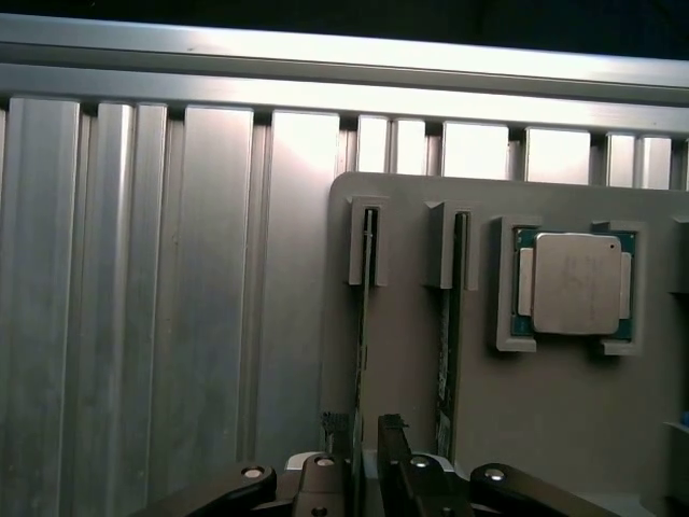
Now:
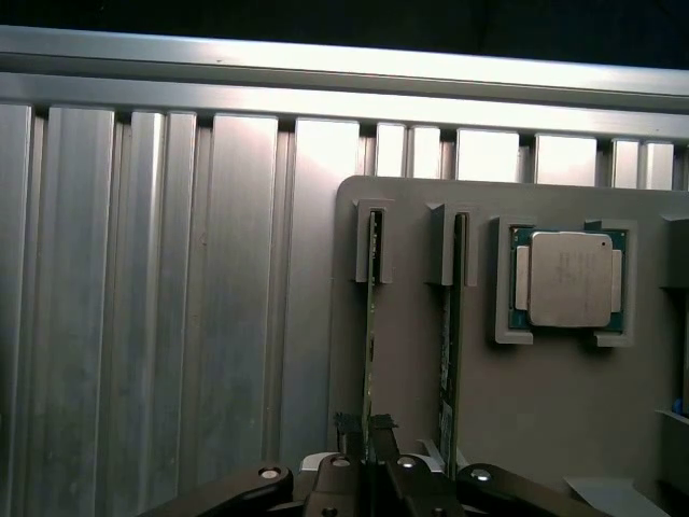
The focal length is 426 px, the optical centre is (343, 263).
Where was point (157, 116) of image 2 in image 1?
[125, 108]
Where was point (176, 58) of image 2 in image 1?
[145, 47]
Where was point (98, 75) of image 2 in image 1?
[63, 64]
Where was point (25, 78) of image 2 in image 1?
out of view
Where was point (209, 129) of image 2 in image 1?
[180, 122]
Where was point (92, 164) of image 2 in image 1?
[56, 158]
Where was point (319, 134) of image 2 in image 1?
[297, 127]
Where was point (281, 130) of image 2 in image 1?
[257, 123]
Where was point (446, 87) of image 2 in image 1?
[434, 76]
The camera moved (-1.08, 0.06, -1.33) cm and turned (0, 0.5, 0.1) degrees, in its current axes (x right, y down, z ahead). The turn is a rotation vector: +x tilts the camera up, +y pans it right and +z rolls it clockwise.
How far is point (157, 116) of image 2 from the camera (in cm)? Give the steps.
Same point in image 1: (125, 108)
Lens distortion: small
Without the rotation = (125, 108) rotated by (0, -0.5, -0.1) degrees = (120, 108)
Disparity in x = 120 - 157 = -37 px
Pixels from centre = 120 - 343 = -223 px
Depth = (focal length * move right - pixels from centre * move ahead) / disparity = (426 * (-1.08) - (-223) * (-1.33)) / (-37) = (-460.08 - 296.59) / (-37) = -756.67 / (-37) = 20.5 cm
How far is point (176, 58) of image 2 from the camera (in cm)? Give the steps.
Same point in image 1: (145, 47)
Lens distortion: small
Without the rotation = (145, 47) rotated by (0, -0.5, -0.1) degrees = (140, 46)
Disparity in x = 140 - 176 = -36 px
Pixels from centre = 140 - 343 = -203 px
Depth = (focal length * move right - pixels from centre * move ahead) / disparity = (426 * (-1.08) - (-203) * (-1.33)) / (-36) = (-460.08 - 269.99) / (-36) = -730.07 / (-36) = 20.3 cm
